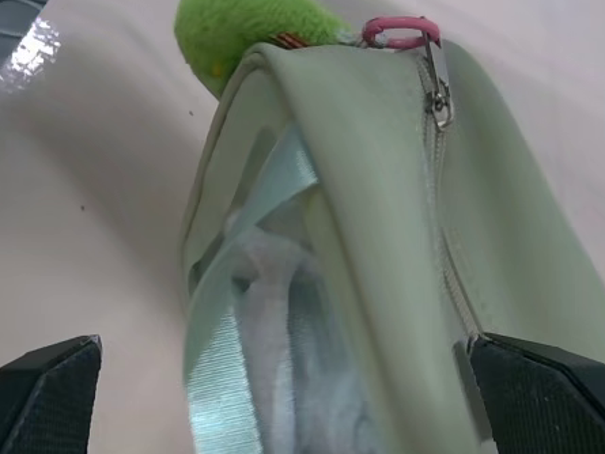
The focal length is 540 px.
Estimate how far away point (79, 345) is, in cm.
9.5
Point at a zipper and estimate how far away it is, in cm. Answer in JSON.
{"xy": [430, 64], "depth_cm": 14.5}
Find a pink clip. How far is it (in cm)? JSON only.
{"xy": [382, 23], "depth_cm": 15.6}
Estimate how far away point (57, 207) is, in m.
0.28
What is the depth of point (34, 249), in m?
0.26
